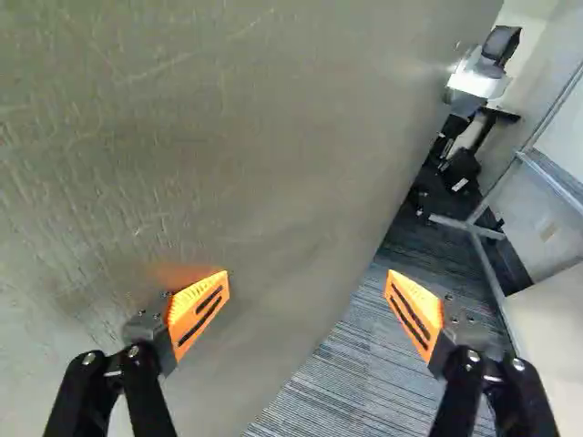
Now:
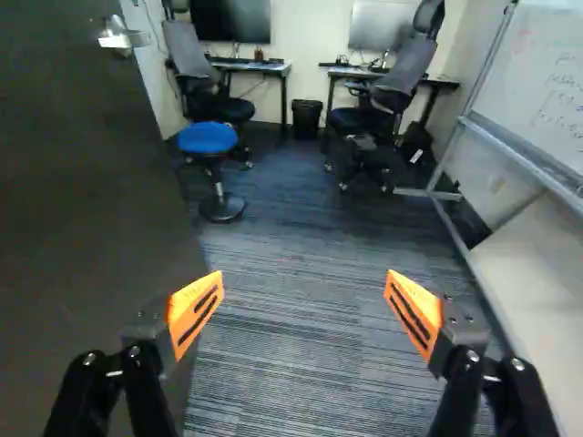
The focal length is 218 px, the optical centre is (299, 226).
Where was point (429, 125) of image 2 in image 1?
[478, 154]
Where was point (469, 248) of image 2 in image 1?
[505, 294]
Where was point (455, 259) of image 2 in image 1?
[486, 304]
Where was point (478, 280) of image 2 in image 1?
[510, 333]
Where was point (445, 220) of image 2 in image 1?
[482, 259]
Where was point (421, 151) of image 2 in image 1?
[465, 180]
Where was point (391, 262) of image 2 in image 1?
hidden
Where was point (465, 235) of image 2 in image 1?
[503, 279]
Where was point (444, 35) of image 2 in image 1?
[511, 63]
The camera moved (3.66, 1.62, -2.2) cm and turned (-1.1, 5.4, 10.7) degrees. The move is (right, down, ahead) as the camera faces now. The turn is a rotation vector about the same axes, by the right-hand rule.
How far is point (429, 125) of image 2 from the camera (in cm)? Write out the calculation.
Same point in image 1: (478, 154)
Lens distortion: small
With the camera's turn undone = (478, 154) rotated by (1.1, -5.4, -10.7) degrees = (432, 126)
Shift in x = 432 − 429 = 3 px, too small to triangulate
Estimated depth ≈ 250.5 cm
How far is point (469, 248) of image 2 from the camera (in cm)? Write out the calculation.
Same point in image 1: (505, 294)
Lens distortion: small
With the camera's turn undone = (505, 294) rotated by (1.1, -5.4, -10.7) degrees = (476, 250)
Shift in x = 476 − 469 = 7 px, too small to triangulate
Estimated depth ≈ 141.1 cm
